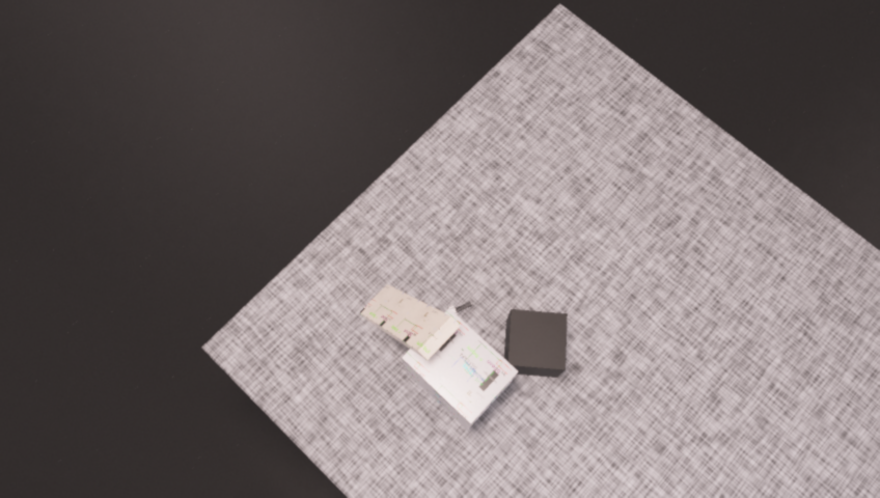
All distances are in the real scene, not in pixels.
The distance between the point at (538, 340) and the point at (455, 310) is 10 centimetres.
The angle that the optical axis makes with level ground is 73°.
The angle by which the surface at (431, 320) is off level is 54°.
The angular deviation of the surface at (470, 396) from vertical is 90°.
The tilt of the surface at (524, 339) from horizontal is 0°.
